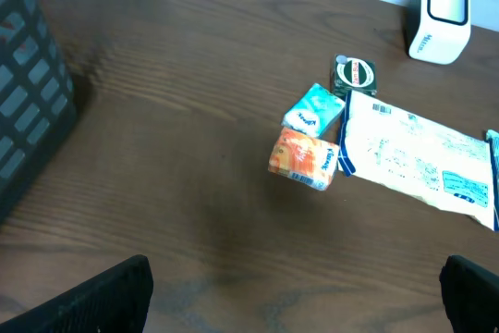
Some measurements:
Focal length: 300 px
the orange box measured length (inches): 2.9
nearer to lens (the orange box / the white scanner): orange box
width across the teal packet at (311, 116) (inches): 1.9
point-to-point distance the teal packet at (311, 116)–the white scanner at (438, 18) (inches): 11.1
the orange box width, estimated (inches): 2.0
